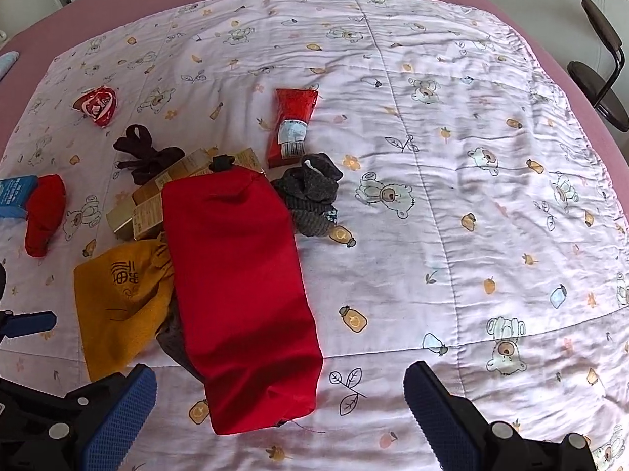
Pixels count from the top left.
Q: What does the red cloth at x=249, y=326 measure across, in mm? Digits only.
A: 93
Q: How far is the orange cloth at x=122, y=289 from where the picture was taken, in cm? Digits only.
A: 24.3
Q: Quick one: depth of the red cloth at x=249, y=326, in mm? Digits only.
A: 218
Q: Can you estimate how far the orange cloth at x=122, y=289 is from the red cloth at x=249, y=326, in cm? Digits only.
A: 11.8
